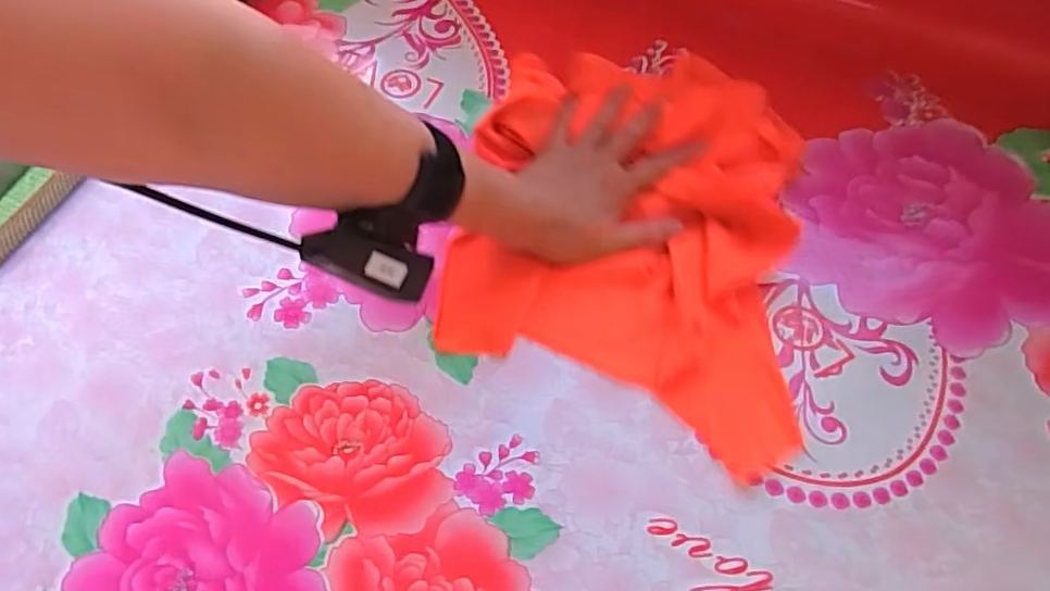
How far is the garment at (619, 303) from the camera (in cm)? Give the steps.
Endpoints: (735, 78), (737, 482)
Real size ≈ 28.6 cm
Size in pixels = √((737 − 735)² + (482 − 78)²) = 404 px
Focal length ≈ 670 px
Depth = focal length × real size ÷ size in pixels = 670 × 28.6 ÷ 404 = 47.4 cm
